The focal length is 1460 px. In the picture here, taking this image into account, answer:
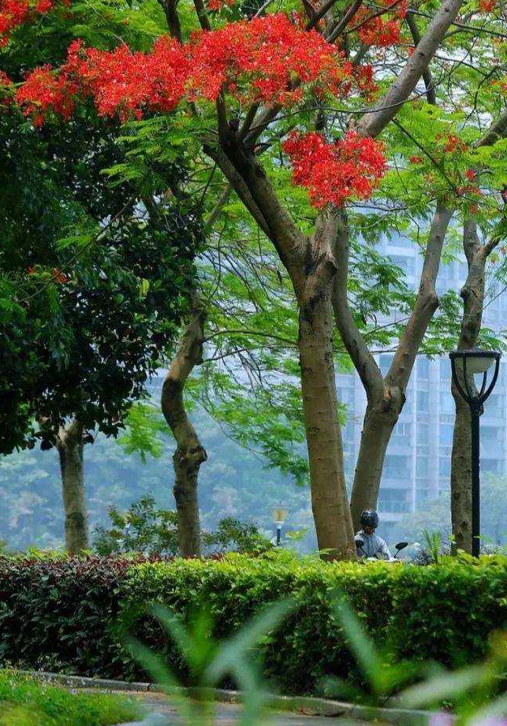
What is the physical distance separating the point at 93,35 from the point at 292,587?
5868 mm

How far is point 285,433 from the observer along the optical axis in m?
29.4

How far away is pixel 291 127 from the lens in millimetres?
15098

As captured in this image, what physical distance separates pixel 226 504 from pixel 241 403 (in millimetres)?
44000

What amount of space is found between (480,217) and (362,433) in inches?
152

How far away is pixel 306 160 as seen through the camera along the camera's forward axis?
12395 millimetres

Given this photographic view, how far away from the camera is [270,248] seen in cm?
2596

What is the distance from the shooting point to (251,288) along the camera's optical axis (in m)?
24.7

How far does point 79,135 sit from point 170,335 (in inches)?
138

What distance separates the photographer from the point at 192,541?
2275 cm

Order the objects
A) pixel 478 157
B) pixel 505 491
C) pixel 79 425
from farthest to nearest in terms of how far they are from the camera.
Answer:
1. pixel 505 491
2. pixel 79 425
3. pixel 478 157

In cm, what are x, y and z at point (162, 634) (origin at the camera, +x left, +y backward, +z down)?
(84, -1358, 250)

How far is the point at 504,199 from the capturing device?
18476 millimetres

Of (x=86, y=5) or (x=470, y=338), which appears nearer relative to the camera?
(x=86, y=5)

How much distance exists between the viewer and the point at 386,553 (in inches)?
668

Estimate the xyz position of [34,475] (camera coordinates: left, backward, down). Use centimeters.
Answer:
(1092, -7341, 561)

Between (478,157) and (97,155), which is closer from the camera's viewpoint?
(478,157)

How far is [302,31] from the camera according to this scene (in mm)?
12459

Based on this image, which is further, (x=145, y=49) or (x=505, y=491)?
(x=505, y=491)

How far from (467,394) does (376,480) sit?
9.68ft

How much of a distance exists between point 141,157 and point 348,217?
5116 millimetres

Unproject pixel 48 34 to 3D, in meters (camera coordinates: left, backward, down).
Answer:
(2.10, -14.96, -3.37)

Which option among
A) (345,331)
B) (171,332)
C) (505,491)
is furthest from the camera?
(505,491)
